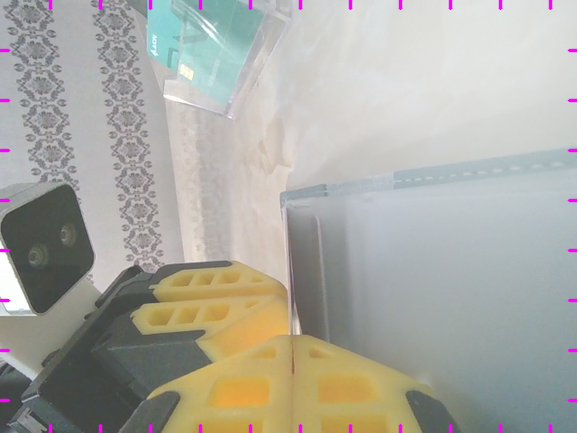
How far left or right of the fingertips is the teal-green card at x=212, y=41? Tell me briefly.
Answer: Roughly 3.8 cm left.
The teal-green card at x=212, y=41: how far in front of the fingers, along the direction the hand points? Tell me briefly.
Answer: Approximately 12.8 cm.
